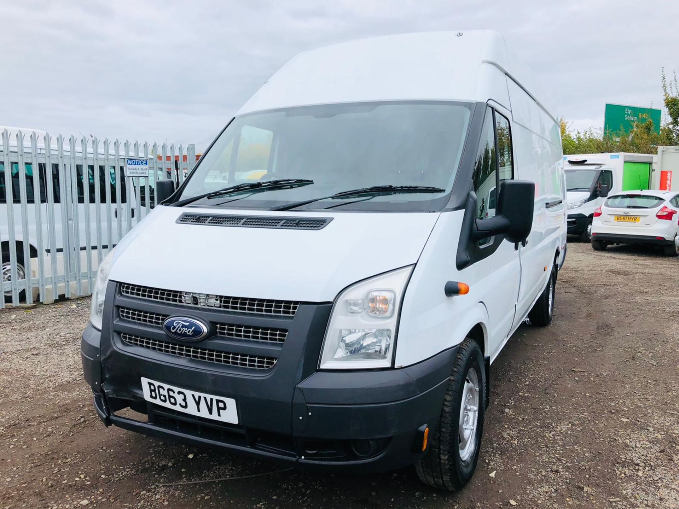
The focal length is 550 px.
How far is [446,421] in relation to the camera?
2.64m

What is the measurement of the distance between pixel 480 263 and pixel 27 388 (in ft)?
12.0

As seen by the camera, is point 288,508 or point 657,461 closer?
point 288,508

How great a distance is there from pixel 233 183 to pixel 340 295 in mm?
1460

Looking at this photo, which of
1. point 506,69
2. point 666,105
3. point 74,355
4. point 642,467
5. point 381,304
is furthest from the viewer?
point 666,105

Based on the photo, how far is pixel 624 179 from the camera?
62.9 feet

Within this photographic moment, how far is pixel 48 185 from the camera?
279 inches

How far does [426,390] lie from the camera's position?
244 centimetres

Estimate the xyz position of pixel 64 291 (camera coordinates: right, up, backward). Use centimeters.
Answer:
(-377, -51, -759)

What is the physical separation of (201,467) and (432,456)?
1385 millimetres

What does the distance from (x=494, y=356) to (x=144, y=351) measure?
2.20 meters

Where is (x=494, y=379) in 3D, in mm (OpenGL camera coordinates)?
(1314, -1063, -4695)

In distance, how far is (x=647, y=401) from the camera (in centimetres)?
427

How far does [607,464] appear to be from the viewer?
3.29m

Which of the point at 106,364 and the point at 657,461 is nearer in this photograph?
the point at 106,364

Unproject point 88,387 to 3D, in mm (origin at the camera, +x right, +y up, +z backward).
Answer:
(-1988, -1051, -4383)

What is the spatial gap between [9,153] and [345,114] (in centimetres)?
504

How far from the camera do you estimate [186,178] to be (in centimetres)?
387

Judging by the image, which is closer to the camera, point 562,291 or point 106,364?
point 106,364

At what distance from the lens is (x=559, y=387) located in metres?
4.56

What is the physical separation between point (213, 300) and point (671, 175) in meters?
21.7

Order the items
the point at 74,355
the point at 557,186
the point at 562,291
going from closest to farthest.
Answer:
the point at 74,355 → the point at 557,186 → the point at 562,291

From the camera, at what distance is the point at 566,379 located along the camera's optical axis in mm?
4758
